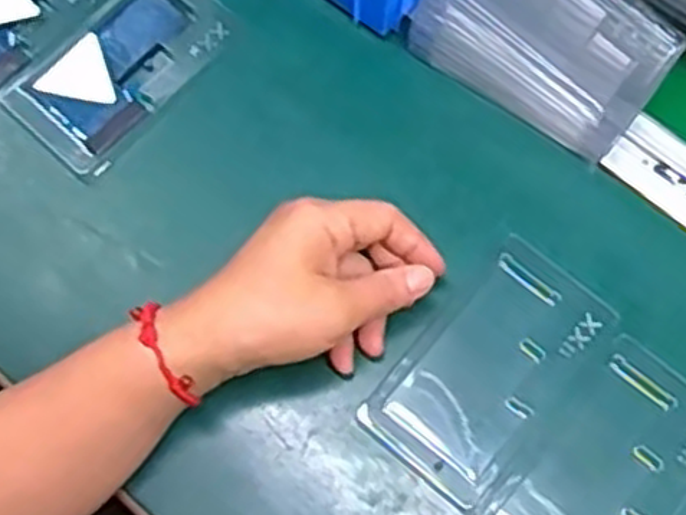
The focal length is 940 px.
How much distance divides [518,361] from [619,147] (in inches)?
5.45

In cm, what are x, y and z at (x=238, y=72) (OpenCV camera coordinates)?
(-5.9, -10.4, 53.5)

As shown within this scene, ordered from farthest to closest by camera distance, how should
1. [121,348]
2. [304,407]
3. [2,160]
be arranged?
1. [2,160]
2. [304,407]
3. [121,348]

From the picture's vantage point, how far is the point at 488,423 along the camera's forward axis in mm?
471

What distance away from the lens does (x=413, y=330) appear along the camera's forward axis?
48.6 cm

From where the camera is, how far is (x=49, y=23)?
547 mm

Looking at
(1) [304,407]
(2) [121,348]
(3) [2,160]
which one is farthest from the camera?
(3) [2,160]

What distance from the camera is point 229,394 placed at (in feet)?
1.552

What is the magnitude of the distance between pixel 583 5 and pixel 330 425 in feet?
0.851

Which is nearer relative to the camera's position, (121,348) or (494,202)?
(121,348)

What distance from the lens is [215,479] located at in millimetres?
465

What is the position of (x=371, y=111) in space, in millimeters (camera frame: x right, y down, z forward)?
(16, -81, 525)

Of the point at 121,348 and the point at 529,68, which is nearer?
the point at 121,348

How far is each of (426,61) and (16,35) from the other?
0.761ft

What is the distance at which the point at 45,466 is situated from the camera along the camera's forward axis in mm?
427

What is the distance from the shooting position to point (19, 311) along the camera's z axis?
1.632 ft

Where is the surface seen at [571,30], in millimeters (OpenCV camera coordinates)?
(122, -121, 501)

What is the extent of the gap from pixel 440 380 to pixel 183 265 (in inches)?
5.86

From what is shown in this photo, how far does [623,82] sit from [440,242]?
0.129 meters

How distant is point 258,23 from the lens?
54.6 cm

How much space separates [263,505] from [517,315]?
0.159m

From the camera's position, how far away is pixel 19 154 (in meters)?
0.521

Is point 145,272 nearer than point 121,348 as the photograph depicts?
No
